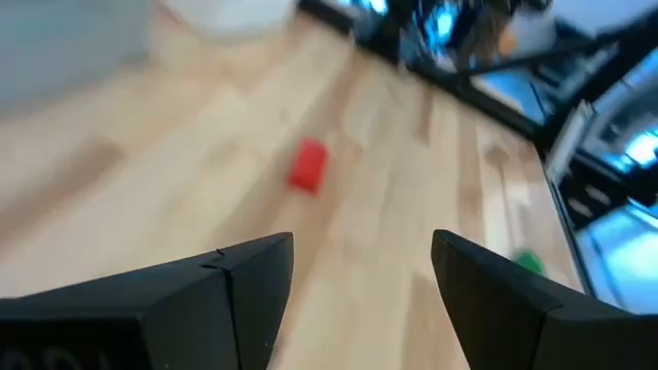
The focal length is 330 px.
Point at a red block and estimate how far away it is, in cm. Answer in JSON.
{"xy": [306, 173], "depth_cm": 32.2}
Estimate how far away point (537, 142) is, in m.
0.657
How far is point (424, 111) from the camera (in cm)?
55.2
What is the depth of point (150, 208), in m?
0.250
